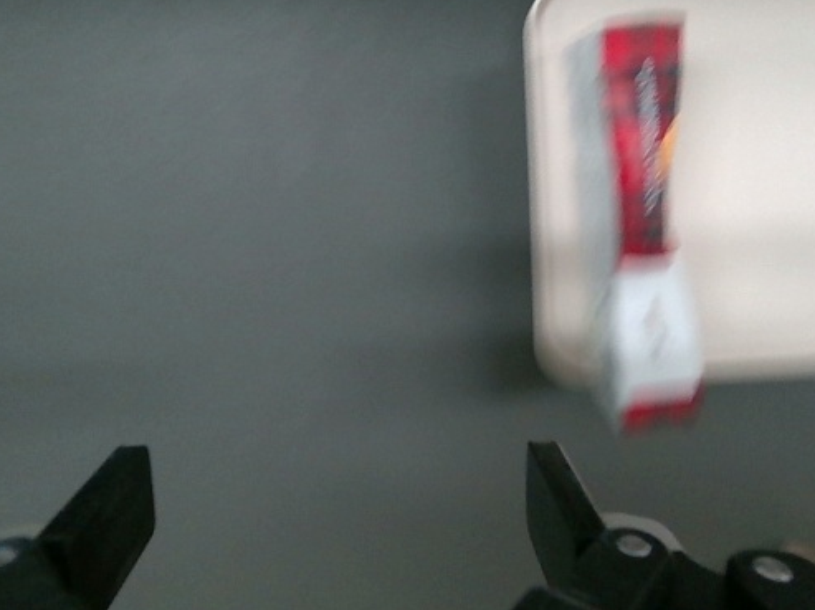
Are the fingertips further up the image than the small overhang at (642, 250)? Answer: No.
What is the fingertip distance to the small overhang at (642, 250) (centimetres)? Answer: 21.5 centimetres from the fingertips.
